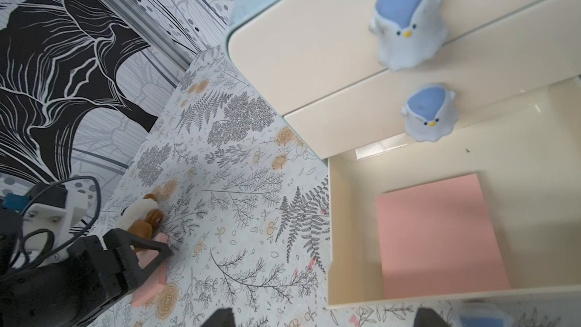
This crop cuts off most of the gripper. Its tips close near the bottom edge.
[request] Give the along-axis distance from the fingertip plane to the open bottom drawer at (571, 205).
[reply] Roughly 3.0 inches.
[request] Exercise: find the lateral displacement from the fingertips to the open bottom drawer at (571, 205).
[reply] Right by 6.3 inches.
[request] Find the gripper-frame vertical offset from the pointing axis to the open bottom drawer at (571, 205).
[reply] Up by 0.1 inches.
